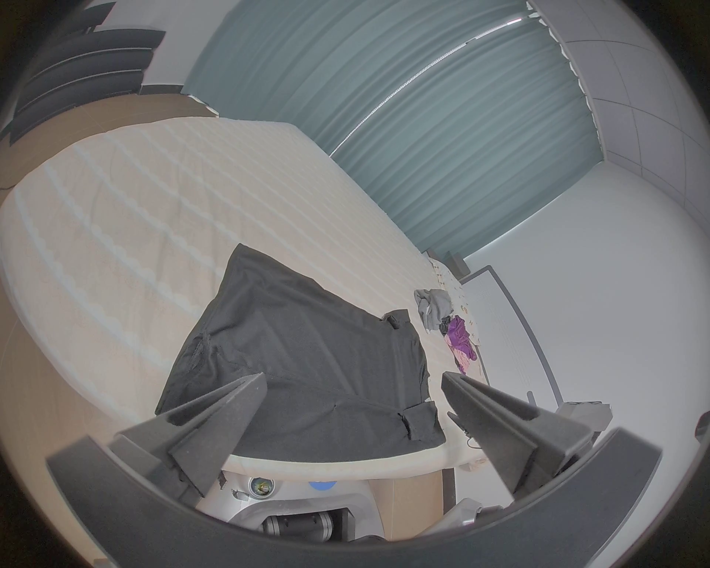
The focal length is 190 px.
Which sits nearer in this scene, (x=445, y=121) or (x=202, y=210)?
(x=202, y=210)

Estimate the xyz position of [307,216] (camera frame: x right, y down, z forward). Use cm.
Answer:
(-13.0, -19.6, 52.8)

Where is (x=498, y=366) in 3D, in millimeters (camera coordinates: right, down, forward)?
(1027, 579, 1093)

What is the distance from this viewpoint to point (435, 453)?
0.37m

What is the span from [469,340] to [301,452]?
0.98 meters

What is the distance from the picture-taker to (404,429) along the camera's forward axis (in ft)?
1.14

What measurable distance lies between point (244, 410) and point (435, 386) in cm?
66.1

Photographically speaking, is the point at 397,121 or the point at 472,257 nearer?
the point at 397,121

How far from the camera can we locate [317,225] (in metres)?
0.54

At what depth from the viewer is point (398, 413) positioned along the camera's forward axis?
37.1 centimetres

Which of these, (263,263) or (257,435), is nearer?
(257,435)

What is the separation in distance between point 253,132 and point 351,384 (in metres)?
0.89

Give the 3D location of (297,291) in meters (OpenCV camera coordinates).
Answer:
(-0.101, 0.014, 0.342)

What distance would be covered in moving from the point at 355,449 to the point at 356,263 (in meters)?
0.47

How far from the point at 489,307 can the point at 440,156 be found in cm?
131.4

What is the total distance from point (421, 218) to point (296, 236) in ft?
5.19

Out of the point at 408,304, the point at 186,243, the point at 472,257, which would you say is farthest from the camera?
the point at 472,257

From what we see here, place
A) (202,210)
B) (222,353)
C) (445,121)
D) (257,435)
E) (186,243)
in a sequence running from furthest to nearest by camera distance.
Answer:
1. (445,121)
2. (202,210)
3. (186,243)
4. (222,353)
5. (257,435)

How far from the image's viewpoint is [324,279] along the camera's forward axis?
442mm

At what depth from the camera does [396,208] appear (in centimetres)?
166.0

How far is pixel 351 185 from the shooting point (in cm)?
109.3

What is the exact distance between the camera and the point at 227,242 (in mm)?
293

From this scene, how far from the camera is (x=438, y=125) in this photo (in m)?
1.13
